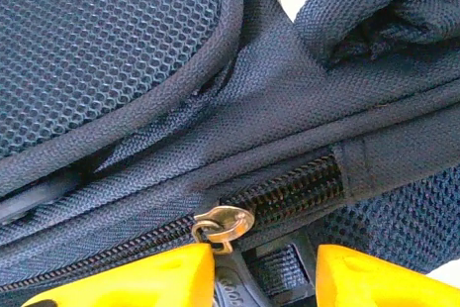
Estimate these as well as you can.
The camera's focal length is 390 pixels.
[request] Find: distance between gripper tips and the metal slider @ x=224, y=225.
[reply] ~1.7cm
